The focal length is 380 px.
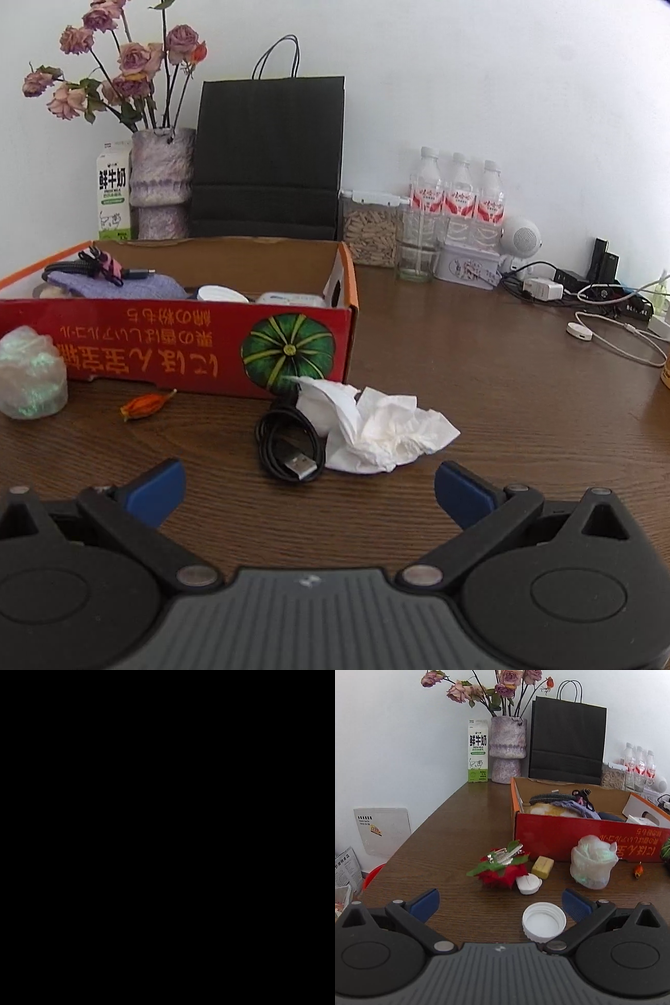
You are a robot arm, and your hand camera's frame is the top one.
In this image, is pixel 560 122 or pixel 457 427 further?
pixel 560 122

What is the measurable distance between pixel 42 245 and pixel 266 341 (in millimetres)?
932

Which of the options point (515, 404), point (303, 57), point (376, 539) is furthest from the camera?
point (303, 57)

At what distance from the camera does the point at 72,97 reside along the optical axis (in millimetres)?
441

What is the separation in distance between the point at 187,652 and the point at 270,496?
0.154 metres

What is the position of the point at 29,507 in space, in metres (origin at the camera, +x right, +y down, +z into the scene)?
(-0.069, 0.037, 0.059)

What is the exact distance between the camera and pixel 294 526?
0.165 metres

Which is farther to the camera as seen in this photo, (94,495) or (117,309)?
(117,309)

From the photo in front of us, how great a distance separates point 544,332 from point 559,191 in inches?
16.25

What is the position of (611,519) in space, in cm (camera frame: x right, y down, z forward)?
(6.7, 4.1, 6.5)

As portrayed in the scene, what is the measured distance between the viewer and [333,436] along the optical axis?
0.213m

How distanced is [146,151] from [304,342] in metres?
0.571

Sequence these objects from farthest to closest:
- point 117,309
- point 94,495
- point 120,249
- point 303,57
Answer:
1. point 303,57
2. point 120,249
3. point 117,309
4. point 94,495

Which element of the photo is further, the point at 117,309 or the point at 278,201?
the point at 278,201

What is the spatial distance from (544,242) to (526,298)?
0.692 feet

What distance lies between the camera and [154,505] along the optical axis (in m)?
0.096

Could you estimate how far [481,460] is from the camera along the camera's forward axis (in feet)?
0.726

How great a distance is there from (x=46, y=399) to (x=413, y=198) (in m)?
0.628

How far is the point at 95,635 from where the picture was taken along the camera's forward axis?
1.25 inches

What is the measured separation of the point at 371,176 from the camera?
0.690 m

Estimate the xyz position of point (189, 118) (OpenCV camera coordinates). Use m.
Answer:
(-0.285, -0.452, 0.652)

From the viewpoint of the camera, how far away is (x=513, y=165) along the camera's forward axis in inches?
25.72

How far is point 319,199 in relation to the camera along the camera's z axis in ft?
1.986
